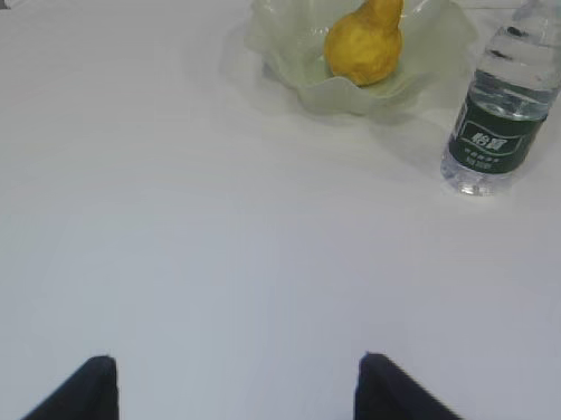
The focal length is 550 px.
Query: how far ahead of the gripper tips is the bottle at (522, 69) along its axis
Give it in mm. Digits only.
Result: 298
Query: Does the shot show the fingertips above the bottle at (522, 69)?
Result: no
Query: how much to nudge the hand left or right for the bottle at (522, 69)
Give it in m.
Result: right: 0.20
